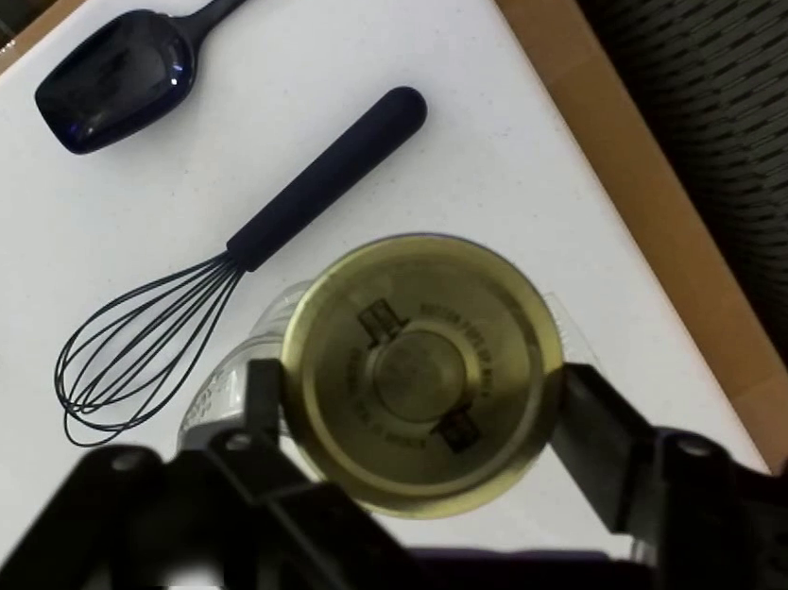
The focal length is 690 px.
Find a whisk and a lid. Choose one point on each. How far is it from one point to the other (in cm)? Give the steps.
Whisk: pixel (135, 345), depth ≈ 41.8 cm
Lid: pixel (421, 350), depth ≈ 15.4 cm
Difference across the image ≈ 12.6 cm
Depth difference = 41.8 − 15.4 = 26.4 cm
Straight-line distance = √(difference across the image² + depth difference²) = √(12.6² + 26.4²) = 29.3 cm
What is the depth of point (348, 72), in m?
0.357
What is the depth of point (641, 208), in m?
0.381
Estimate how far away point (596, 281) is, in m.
0.359
